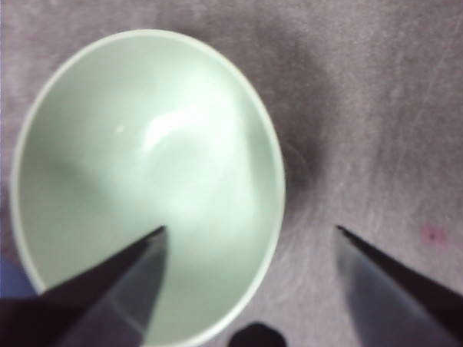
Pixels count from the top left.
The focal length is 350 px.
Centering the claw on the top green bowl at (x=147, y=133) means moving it 6 centimeters to the left and 2 centimeters up.
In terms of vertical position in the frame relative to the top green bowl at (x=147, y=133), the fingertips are further down.
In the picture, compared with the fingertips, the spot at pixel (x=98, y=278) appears lower.
